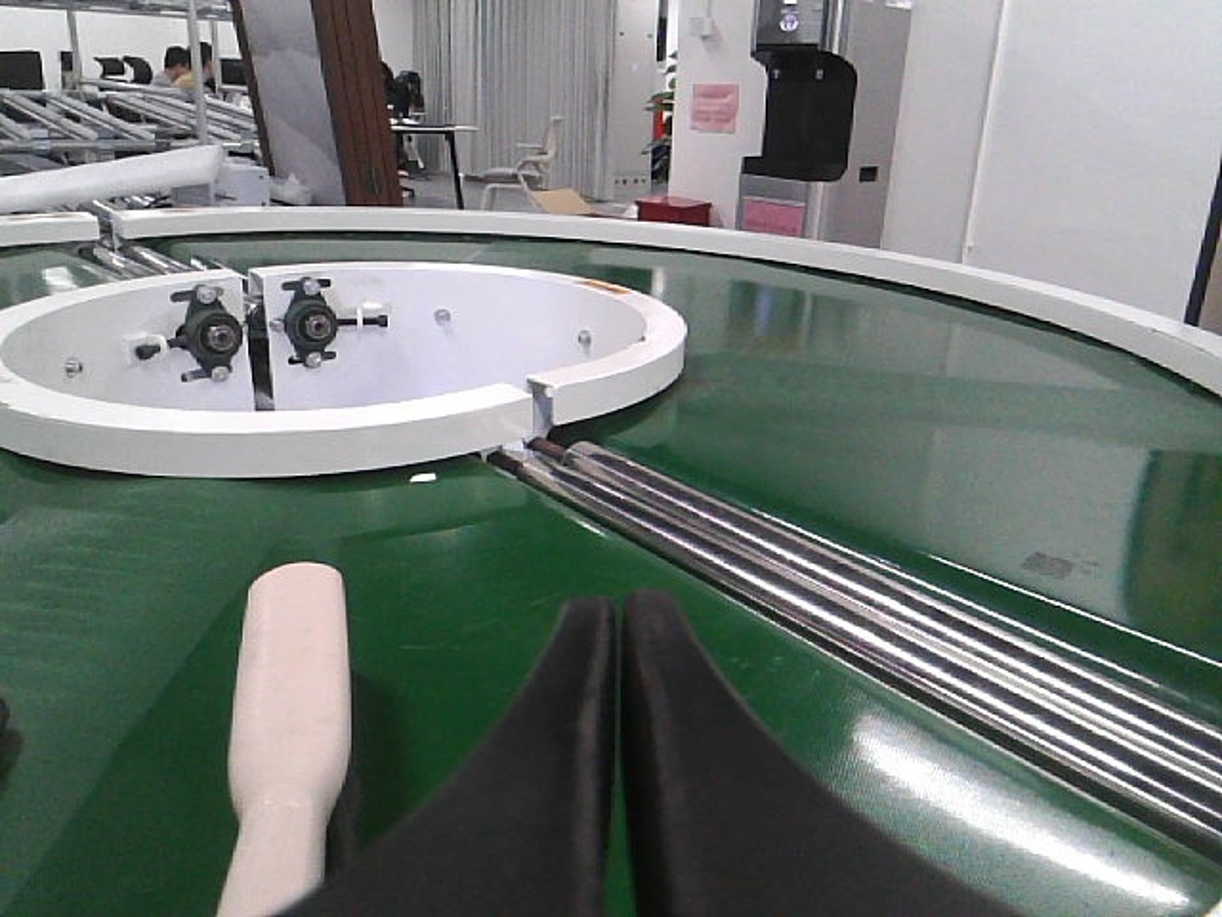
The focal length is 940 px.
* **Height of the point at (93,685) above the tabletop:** 0.0cm
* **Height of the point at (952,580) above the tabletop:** 0.0cm
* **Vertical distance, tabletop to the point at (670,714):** 19.9cm
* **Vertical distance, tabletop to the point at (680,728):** 19.9cm
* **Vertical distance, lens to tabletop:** 25.5cm
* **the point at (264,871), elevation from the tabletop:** 3.8cm
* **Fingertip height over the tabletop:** 18.6cm
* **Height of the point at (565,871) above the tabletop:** 20.2cm
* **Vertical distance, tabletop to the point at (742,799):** 20.1cm
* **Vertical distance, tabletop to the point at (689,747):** 19.9cm
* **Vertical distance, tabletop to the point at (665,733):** 19.9cm
